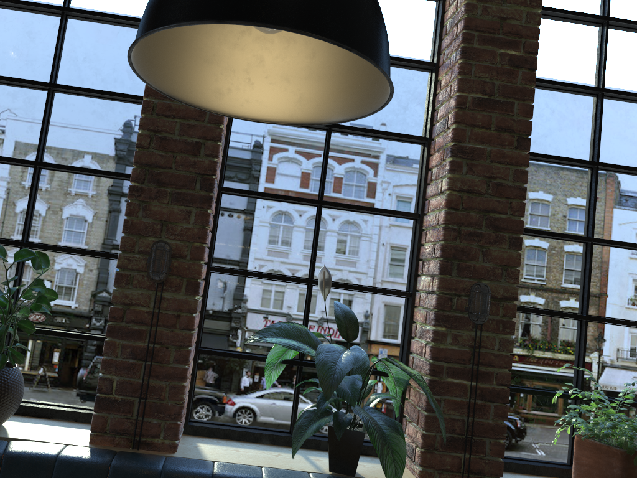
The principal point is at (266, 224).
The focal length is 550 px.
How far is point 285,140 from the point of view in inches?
94.7

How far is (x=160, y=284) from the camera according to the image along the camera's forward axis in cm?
203

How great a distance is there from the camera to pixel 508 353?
2094mm

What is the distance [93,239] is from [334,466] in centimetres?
131

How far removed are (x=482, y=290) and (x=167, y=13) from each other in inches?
63.0

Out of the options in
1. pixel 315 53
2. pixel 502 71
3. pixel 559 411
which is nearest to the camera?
pixel 315 53

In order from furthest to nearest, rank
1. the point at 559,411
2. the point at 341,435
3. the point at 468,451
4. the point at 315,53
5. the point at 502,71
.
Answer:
the point at 559,411, the point at 502,71, the point at 468,451, the point at 341,435, the point at 315,53

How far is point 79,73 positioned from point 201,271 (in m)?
1.06

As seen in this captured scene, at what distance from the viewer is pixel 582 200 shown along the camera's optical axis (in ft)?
8.08

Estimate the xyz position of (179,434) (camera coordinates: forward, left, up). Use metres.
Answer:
(2.00, 0.31, -0.76)

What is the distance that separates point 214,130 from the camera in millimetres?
2095

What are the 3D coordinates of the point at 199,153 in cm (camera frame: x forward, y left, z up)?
(208, 25, 27)

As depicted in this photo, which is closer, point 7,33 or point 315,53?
point 315,53

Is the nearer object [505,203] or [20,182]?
[505,203]

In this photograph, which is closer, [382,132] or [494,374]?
[494,374]

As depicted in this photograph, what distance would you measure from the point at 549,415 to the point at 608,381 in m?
0.31

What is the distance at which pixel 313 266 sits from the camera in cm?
233

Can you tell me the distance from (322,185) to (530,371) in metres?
1.21

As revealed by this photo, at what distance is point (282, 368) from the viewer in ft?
7.54

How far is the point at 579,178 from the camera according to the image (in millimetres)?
2470

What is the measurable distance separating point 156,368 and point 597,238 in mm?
1986

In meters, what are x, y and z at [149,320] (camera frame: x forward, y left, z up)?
(2.01, 0.43, -0.35)

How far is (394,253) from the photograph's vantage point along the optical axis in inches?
93.9
